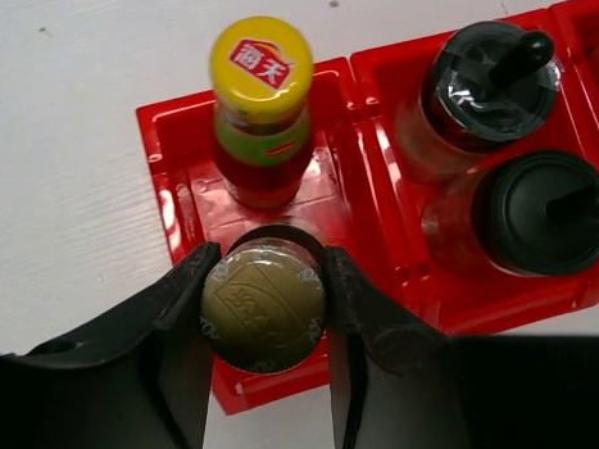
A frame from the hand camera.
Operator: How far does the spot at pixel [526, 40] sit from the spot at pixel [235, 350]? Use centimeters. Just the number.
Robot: 17.7
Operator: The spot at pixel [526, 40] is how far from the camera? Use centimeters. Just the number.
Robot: 20.6
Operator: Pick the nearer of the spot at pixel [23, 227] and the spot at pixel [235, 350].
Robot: spot at pixel [235, 350]
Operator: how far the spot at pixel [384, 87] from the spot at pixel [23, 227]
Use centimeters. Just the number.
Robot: 24.8
